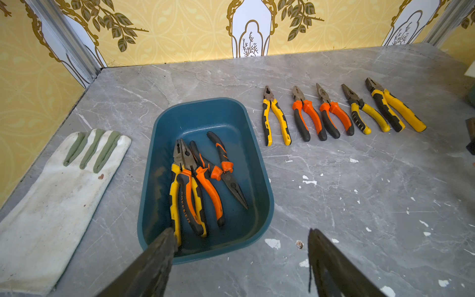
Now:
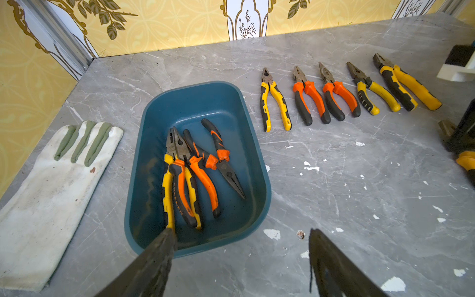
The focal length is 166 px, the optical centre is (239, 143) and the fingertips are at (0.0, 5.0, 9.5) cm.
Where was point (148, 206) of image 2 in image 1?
[156, 213]
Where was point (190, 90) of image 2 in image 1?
[198, 105]
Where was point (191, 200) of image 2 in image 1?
[197, 209]
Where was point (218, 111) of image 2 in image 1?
[222, 125]
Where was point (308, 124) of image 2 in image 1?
[306, 140]
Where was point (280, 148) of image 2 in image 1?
[280, 162]
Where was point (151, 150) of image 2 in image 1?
[159, 159]
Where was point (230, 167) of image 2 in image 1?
[234, 178]
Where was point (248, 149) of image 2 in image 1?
[251, 162]
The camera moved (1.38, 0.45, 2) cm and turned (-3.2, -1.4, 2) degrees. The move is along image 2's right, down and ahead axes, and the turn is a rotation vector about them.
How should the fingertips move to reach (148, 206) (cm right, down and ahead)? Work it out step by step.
Same point in image 1: (156, 213)
Lens distortion: small
Without the rotation = (156, 213) rotated by (3.2, 1.4, -2) degrees = (165, 204)
Disparity in x = 165 - 148 = 17 px
Pixels from centre = 165 - 239 = -74 px
Depth = (focal length × move right - pixels from centre × move ahead) / disparity = (166 × 1.38 - (-74) × 2) / 17 = (229.08 - (-148)) / 17 = 377.08 / 17 = 22.2 cm
Right of the camera ≈ -12.2 cm
Down from the camera ≈ 7.9 cm
From the fingertips = (right, down, depth) - fingertips = (-12.2, 7.9, 22.2) - (0.0, 5.0, 9.5) = (-12.2, 2.9, 12.7) cm
Would closing now pinch that exact spot? no
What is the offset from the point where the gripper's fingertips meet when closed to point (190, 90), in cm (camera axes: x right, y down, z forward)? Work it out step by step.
Same point in image 1: (198, 105)
Lens distortion: small
Without the rotation = (198, 105) rotated by (3.2, 1.4, -2) degrees = (200, 97)
Disparity in x = 200 - 190 = 10 px
Pixels from centre = 200 - 239 = -39 px
Depth = (focal length × move right - pixels from centre × move ahead) / disparity = (166 × 1.38 - (-39) × 2) / 10 = (229.08 - (-78)) / 10 = 307.08 / 10 = 30.7 cm
Right of the camera ≈ -9.0 cm
Down from the camera ≈ -9.1 cm
From the fingertips = (right, down, depth) - fingertips = (-9.0, -9.1, 30.7) - (0.0, 5.0, 9.5) = (-9.0, -14.1, 21.2) cm
Would closing now pinch that exact spot? no
